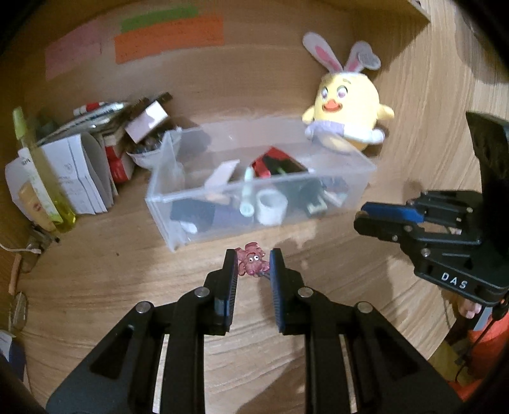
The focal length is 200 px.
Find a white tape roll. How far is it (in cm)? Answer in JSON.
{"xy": [270, 210], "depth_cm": 21.0}
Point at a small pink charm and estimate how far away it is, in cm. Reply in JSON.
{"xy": [252, 263], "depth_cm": 12.9}
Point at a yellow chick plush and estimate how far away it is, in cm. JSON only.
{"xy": [347, 118], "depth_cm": 30.4}
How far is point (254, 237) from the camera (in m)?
0.223
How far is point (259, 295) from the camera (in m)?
0.171
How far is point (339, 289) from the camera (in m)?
0.172
